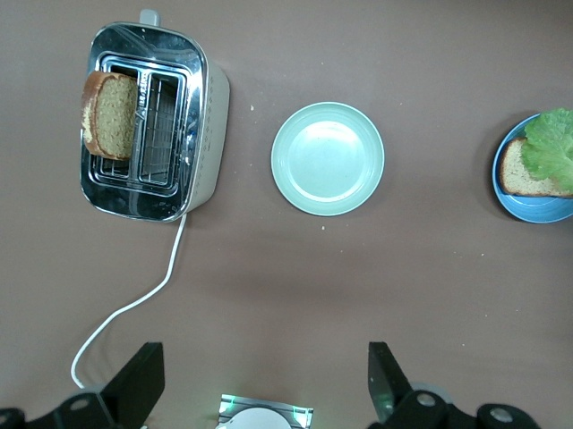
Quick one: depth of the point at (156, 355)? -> Close to 14.3 cm.
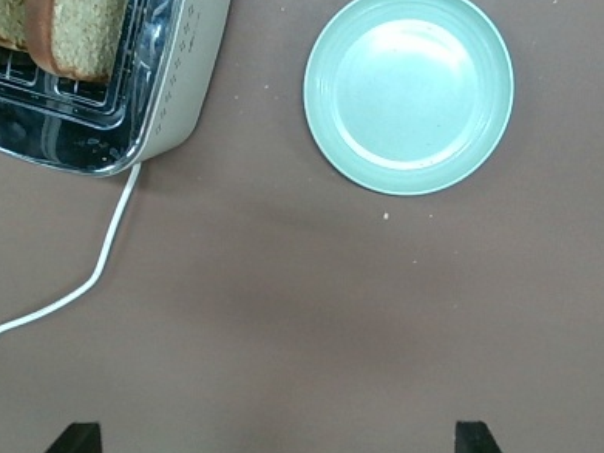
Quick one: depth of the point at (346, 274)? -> Close to 63.3 cm.
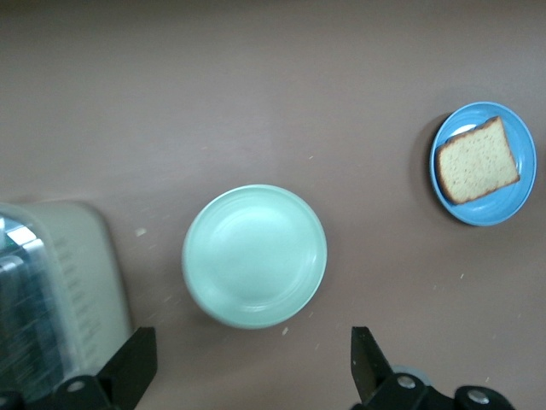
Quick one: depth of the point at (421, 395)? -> Close to 9.8 cm.
